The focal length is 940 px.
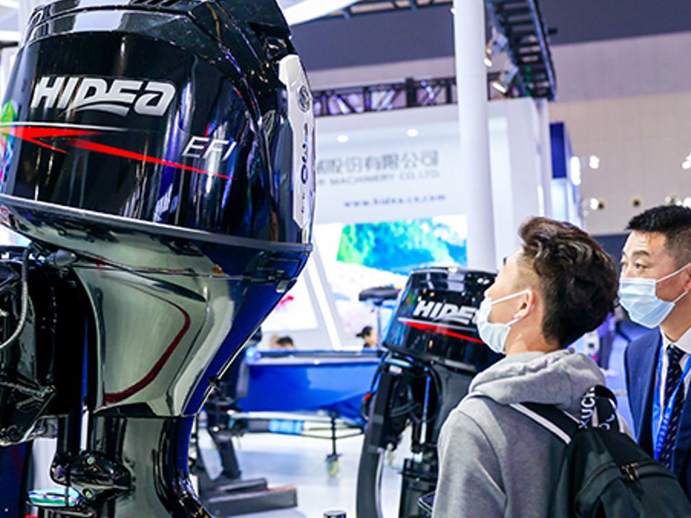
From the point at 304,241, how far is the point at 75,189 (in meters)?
0.37

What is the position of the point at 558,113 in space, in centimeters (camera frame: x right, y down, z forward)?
(538, -367, 2392)

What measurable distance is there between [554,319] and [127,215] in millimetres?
633

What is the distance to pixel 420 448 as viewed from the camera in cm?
273

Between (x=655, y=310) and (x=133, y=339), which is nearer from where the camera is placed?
(x=133, y=339)

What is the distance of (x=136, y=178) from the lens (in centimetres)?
129

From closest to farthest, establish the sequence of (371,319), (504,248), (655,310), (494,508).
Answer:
(494,508) → (655,310) → (504,248) → (371,319)

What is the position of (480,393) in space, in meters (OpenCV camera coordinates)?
(0.18, 0.18, 1.28)

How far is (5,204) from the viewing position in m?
1.35

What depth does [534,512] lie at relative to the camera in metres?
1.24

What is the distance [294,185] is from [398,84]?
41.6ft

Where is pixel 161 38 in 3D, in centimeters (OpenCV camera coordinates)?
(-26, -31, 132)

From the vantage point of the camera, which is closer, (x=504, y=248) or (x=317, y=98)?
(x=504, y=248)

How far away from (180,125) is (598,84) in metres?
23.2

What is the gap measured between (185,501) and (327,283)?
10695mm

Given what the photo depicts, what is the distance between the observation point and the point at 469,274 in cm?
280

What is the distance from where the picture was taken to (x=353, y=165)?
465 inches

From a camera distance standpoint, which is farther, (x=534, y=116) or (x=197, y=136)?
(x=534, y=116)

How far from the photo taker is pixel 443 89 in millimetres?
16962

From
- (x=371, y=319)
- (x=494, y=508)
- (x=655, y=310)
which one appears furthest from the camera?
(x=371, y=319)

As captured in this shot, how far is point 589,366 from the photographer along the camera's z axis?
1.33m

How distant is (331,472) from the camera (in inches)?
245

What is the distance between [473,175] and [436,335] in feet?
7.06
